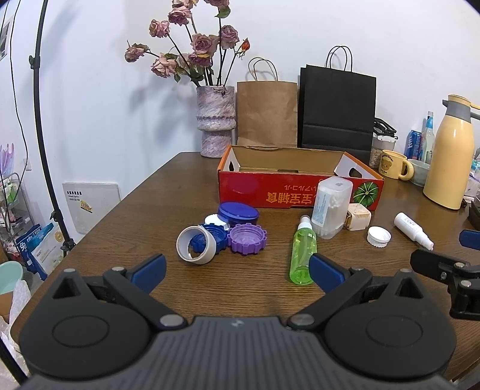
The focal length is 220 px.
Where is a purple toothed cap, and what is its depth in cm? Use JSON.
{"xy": [247, 238], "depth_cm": 30.0}
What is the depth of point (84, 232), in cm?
109.5
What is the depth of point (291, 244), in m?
0.315
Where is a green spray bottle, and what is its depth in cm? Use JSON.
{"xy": [304, 238], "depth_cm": 27.9}
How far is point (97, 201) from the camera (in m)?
0.984
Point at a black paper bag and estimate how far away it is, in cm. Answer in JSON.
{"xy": [337, 102], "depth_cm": 61.5}
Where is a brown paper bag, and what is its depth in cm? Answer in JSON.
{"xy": [267, 121], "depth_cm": 70.6}
